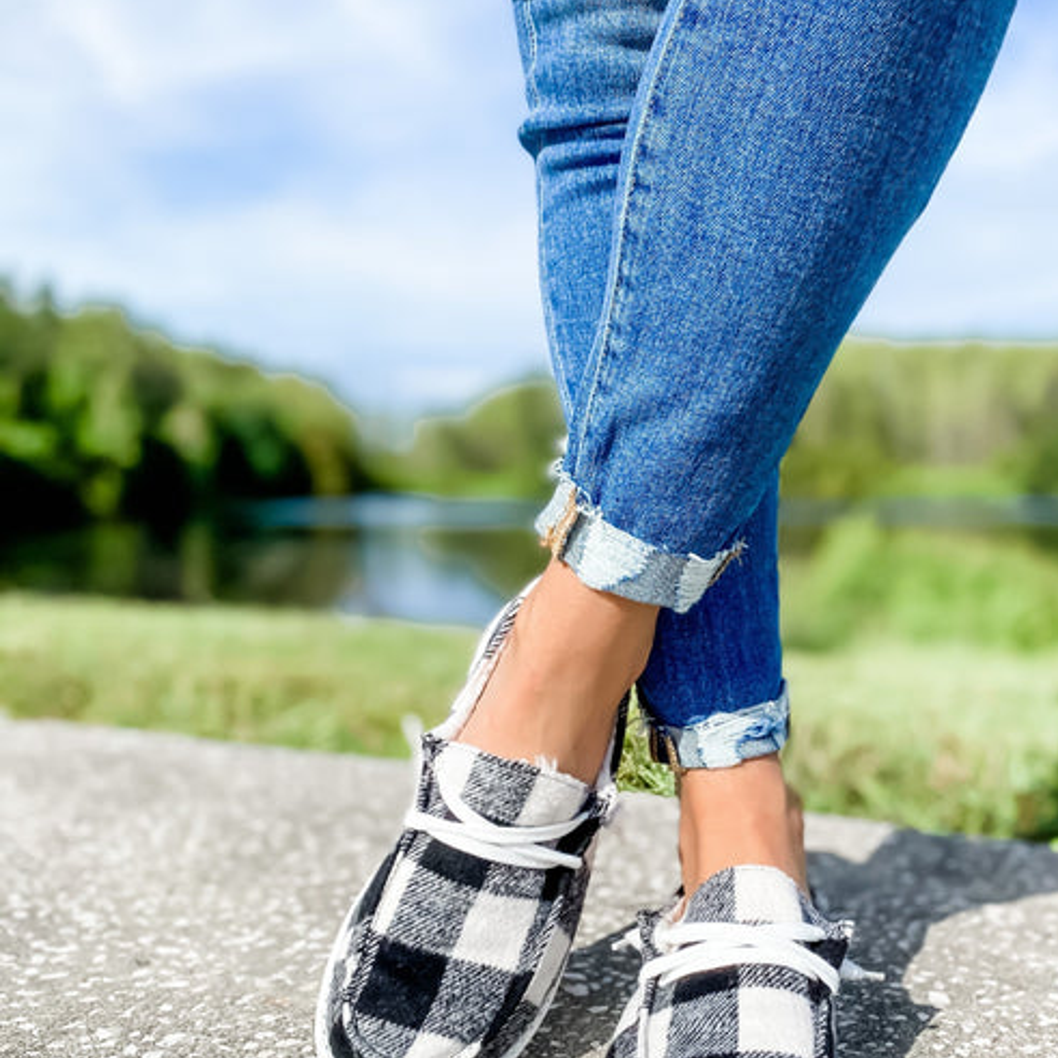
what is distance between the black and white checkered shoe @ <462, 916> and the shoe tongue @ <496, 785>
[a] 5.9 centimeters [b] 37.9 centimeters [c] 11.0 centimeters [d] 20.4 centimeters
a
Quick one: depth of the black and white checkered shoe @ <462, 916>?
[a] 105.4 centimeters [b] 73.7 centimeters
b
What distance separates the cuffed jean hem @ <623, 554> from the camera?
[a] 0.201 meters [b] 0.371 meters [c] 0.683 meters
c
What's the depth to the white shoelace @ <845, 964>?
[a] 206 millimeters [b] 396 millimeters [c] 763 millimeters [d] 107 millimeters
c
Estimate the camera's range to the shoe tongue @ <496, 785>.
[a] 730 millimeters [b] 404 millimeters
a
